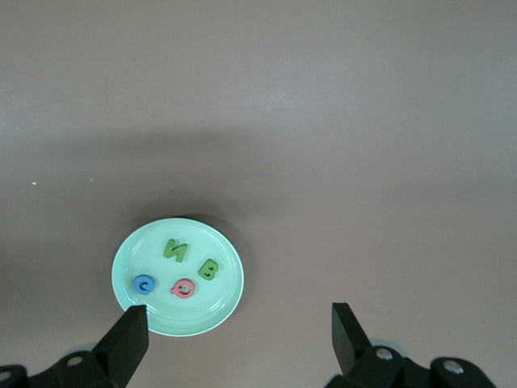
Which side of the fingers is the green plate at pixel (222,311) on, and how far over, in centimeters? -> left by 4.7
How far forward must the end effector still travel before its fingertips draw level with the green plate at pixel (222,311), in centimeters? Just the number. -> 32.1
